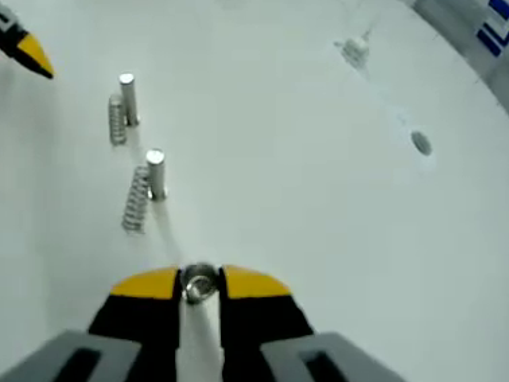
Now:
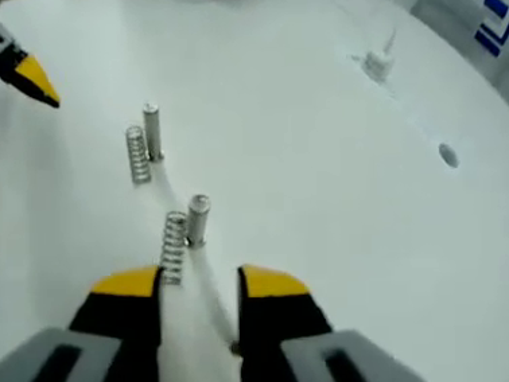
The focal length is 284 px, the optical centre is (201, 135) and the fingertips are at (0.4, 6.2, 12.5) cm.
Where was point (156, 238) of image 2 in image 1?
[126, 192]
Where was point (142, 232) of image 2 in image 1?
[118, 191]
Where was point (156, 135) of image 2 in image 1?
[133, 103]
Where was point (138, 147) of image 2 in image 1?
[118, 113]
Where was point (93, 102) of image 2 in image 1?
[84, 75]
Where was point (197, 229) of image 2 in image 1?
[157, 181]
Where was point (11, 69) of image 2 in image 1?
[14, 45]
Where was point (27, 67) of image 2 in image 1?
[27, 44]
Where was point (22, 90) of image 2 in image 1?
[22, 64]
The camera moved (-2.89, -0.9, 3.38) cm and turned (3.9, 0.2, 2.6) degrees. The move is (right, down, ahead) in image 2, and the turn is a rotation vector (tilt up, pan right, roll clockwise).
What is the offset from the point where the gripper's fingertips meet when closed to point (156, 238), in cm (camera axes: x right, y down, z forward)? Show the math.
In image 1: (126, 192)
Lens distortion: small
With the camera's turn undone = (126, 192) rotated by (-3.9, -0.2, -2.6) degrees = (127, 216)
Shift in x = 127 - 156 = -29 px
Pixels from centre = 127 - 201 = -74 px
Depth = (focal length * move right - pixels from centre * move ahead) / shift = (284 * (-2.89) - (-74) * 3.38) / (-29) = (-820.76 - (-250.12)) / (-29) = -570.64 / (-29) = 19.7 cm
Right of the camera ~ -3.3 cm
Down from the camera ~ 7.6 cm
Offset = (right, down, depth) - fingertips = (-3.3, 7.6, 19.7) - (0.4, 6.2, 12.5) = (-3.7, 1.4, 7.2) cm
Between the fingers? no
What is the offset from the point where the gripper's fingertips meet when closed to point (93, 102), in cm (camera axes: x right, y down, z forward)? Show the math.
In image 1: (84, 75)
Lens distortion: too large to triangulate
Estimated depth ~ 28.4 cm
Right of the camera ~ -11.4 cm
Down from the camera ~ -3.4 cm
Offset = (right, down, depth) - fingertips = (-11.4, -3.4, 28.4) - (0.4, 6.2, 12.5) = (-11.8, -9.6, 15.9) cm
Between the fingers? no
